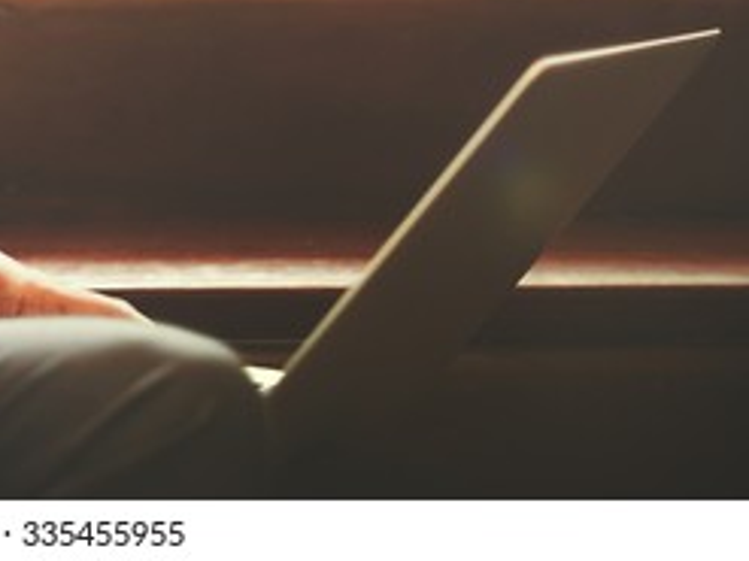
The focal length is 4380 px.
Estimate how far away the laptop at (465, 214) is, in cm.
205.8
